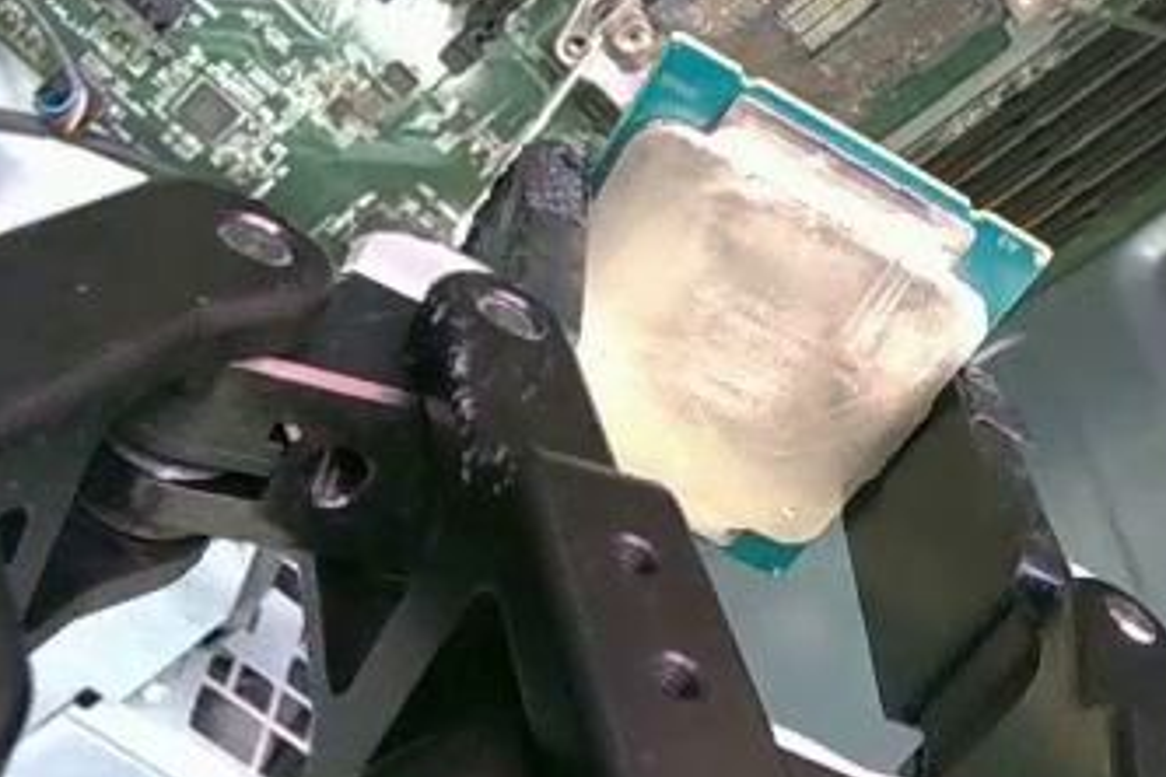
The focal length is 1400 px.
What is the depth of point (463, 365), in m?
0.104
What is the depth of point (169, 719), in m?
0.322
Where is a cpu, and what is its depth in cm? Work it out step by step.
Location: (747, 302)
Opposite edges: (589, 221), (923, 419)
Span in pixels = √((923 − 589)² + (419 − 221)²) = 388 px
Physical span ≈ 4.2 cm
Depth = focal length × physical span ÷ span in pixels = 1400 × 4.2 ÷ 388 = 15.2 cm
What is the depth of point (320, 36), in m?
0.305
